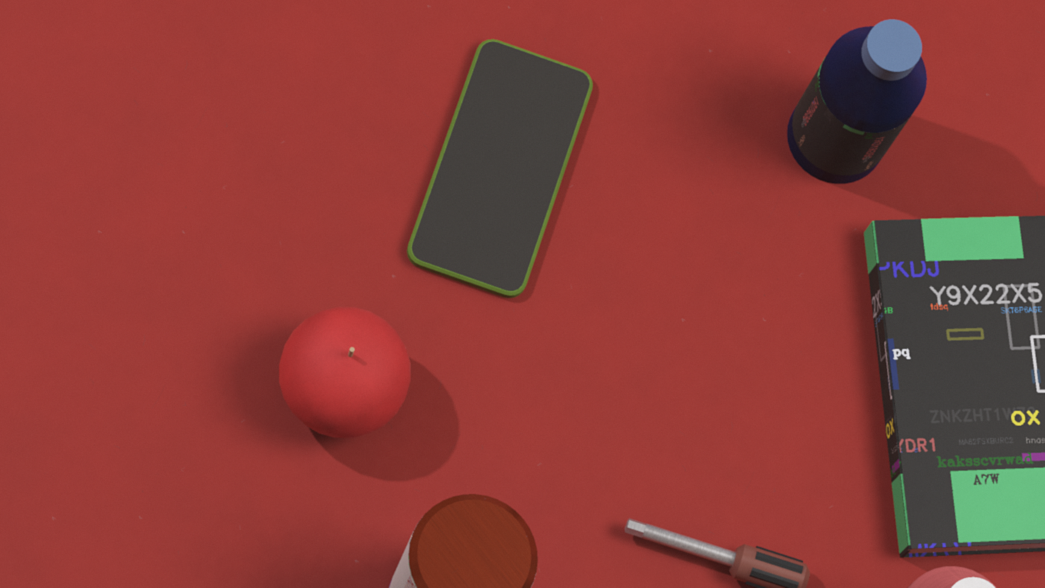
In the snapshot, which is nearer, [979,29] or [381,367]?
[381,367]

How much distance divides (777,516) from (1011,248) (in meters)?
0.206

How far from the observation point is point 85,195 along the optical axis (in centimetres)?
190.7

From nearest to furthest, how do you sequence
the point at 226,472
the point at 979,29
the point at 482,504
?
the point at 482,504 → the point at 226,472 → the point at 979,29

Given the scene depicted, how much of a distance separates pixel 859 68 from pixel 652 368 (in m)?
0.205

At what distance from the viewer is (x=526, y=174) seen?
1.937 metres

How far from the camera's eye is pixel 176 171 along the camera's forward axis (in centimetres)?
191.8

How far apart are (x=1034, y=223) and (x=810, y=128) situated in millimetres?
142

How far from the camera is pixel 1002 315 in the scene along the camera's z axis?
1.937 metres

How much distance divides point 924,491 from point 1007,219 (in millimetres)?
169

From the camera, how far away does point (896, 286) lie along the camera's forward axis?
1.933 m

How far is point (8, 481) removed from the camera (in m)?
1.851

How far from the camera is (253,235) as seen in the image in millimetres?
1913

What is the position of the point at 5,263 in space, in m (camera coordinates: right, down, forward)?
(-0.282, -0.016, 1.888)

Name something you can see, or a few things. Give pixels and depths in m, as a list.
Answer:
- screwdriver (740, 561): 1.873 m

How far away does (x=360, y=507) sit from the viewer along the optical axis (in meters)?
1.874

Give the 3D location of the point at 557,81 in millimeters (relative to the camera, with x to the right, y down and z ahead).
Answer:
(20, -120, 1957)
